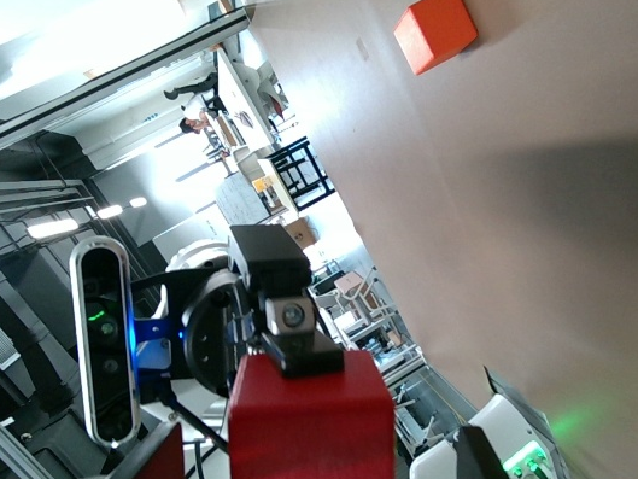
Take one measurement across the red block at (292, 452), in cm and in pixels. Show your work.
Real size ≈ 6.9 cm
Edge pixels: (230, 455), (393, 448)
Size in pixels = √((393 - 230)² + (455 - 448)²) = 163 px
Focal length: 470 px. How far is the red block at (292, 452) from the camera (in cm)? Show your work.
Depth = focal length × real size / size in pixels = 470 × 6.9 / 163 = 19.9 cm
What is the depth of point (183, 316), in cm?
32.8
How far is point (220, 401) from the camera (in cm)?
37.1
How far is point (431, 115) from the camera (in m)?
0.568
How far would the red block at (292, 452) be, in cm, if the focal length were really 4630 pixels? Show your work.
Depth = focal length × real size / size in pixels = 4630 × 6.9 / 163 = 196.0 cm
